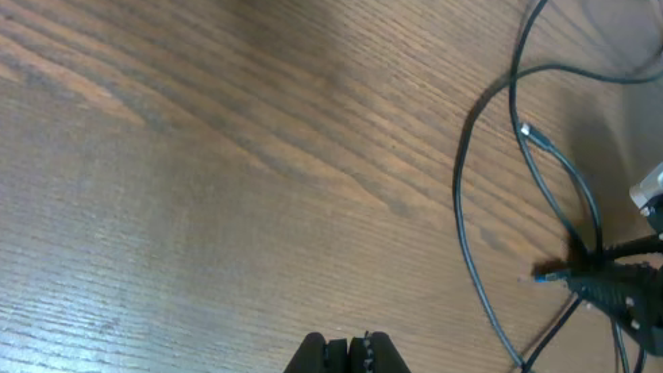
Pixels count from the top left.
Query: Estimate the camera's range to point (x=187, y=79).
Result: 25.9 cm
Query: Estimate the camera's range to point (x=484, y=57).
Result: 34.2 cm
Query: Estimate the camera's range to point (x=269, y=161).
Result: 27.3 cm
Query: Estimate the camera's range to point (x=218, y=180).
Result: 26.1 cm
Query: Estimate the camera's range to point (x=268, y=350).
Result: 26.4 cm
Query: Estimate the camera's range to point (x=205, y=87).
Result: 26.2 cm
